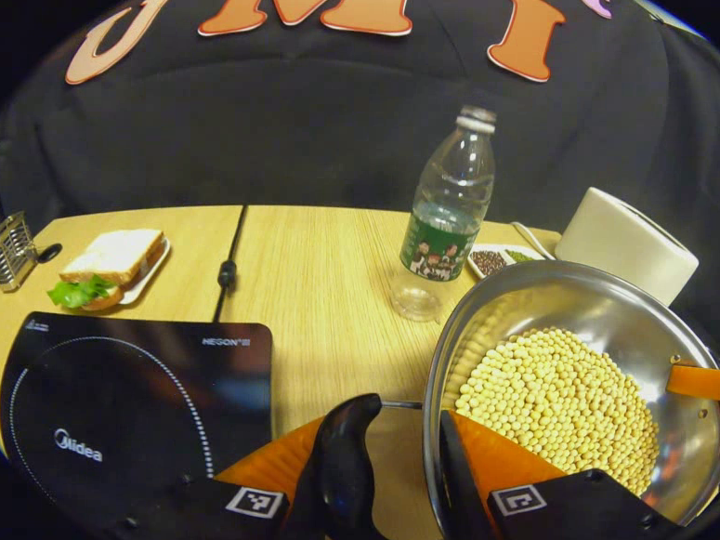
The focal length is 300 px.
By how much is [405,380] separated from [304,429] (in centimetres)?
13.8

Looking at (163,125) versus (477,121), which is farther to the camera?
(163,125)

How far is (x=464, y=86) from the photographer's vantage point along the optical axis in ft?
1.289

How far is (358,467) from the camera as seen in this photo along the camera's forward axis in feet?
0.305

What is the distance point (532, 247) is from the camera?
1.453ft

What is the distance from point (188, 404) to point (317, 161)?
0.475 m

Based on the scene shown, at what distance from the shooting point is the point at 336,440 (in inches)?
4.21

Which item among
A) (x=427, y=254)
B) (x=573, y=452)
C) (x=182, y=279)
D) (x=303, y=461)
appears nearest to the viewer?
(x=303, y=461)

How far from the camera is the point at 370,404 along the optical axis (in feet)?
0.439

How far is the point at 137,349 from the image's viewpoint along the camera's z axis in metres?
0.163

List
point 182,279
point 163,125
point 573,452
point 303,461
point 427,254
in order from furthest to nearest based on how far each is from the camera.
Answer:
point 163,125 → point 182,279 → point 427,254 → point 573,452 → point 303,461

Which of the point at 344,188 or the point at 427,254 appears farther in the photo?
the point at 344,188

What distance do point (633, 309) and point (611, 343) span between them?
0.042 meters

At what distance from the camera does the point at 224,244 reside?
37.4cm

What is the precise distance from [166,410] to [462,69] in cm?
59.9

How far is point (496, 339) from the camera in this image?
0.662ft

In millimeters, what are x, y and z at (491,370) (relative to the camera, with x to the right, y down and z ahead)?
(94, 81, 187)

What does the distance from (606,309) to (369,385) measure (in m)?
0.225

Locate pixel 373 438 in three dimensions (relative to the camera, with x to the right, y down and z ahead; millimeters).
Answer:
(8, 140, 186)

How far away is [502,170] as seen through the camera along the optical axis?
530 millimetres

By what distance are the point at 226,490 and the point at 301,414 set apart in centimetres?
14.3

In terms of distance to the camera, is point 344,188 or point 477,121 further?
point 344,188

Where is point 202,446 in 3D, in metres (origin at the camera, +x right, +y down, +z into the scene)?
(-0.089, 0.107, 0.118)
